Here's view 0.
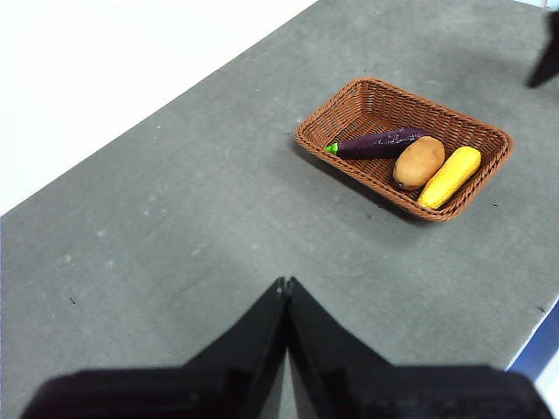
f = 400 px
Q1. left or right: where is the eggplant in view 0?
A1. right

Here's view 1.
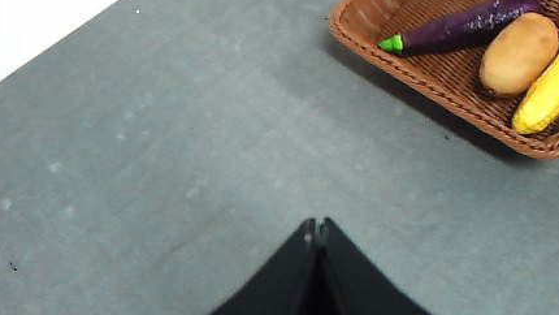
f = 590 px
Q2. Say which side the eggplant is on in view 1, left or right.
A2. right

